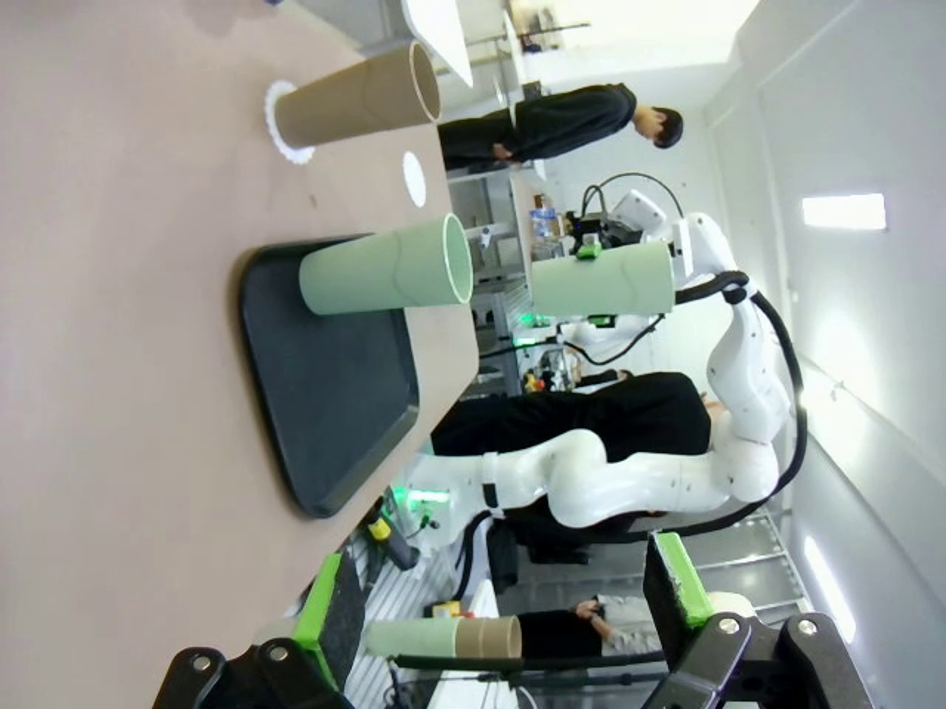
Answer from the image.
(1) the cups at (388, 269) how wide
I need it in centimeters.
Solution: Around 7.1 centimeters, I'd say.
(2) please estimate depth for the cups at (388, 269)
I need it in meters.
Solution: The depth is 0.481 meters.
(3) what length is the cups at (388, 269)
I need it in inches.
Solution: That's around 6.8 inches.
